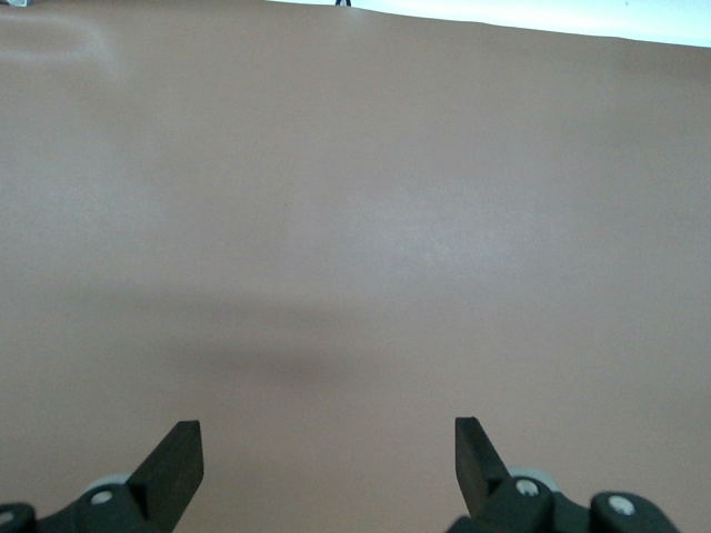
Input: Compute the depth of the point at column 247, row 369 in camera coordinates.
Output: 60.8 centimetres or so.
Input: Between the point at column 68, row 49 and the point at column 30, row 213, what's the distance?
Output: My estimate is 24.1 centimetres.
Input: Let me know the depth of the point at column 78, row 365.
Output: Estimated at 60.6 centimetres.
